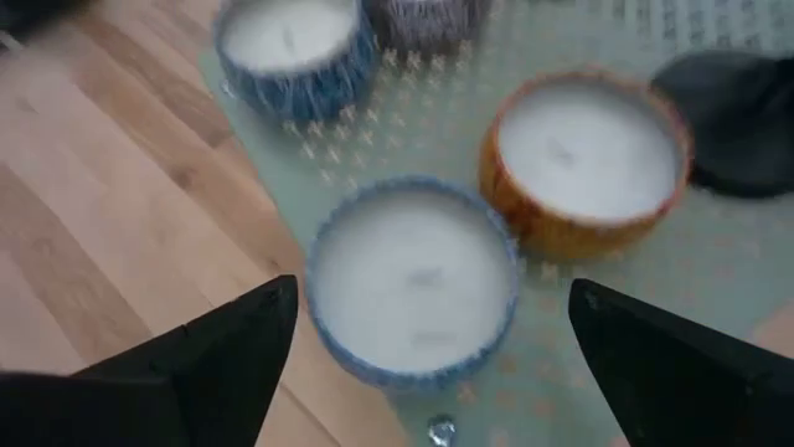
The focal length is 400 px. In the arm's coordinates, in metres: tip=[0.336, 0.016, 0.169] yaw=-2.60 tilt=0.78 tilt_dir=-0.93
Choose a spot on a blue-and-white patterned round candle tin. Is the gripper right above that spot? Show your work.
Blue-and-white patterned round candle tin: at (412, 262)
Spot straight below the gripper: (438, 315)
Error right in the image ≈ -0.008 m
Error up in the image ≈ 0.010 m
Image right, in the arm's axes = (cos(yaw), sin(yaw)) = (cos(-2.60), sin(-2.60)) = (-0.857, -0.516)
Image up, in the arm's axes = (-sin(yaw), cos(yaw)) = (0.516, -0.857)
Move = error right × image right + error up × image up = -0.008 × (-0.857, -0.516) + 0.010 × (0.516, -0.857) = (0.012, -0.004) m
Goal = tip + move = (0.336, 0.016) + (0.012, -0.004) = (0.348, 0.012) m
Length of the move = √(0.012² + (-0.004)²) = 0.013 m
Lined up (within 0.02 m)? 0.013 < 0.02, so yes
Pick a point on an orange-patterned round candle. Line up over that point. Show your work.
Orange-patterned round candle: at (586, 157)
Spot straight below the gripper: (438, 315)
Error right in the image ≈ 0.048 m
Error up in the image ≈ 0.042 m
Image right, in the arm's axes = (cos(yaw), sin(yaw)) = (cos(-2.60), sin(-2.60)) = (-0.857, -0.516)
Image up, in the arm's axes = (-sin(yaw), cos(yaw)) = (0.516, -0.857)
Move = error right × image right + error up × image up = 0.048 × (-0.857, -0.516) + 0.042 × (0.516, -0.857) = (-0.019, -0.061) m
Goal = tip + move = (0.336, 0.016) + (-0.019, -0.061) = (0.317, -0.045) m
Length of the move = √((-0.019)² + (-0.061)²) = 0.064 m
Lined up before moving (within 0.02 m)? 0.064 ≥ 0.02, so no
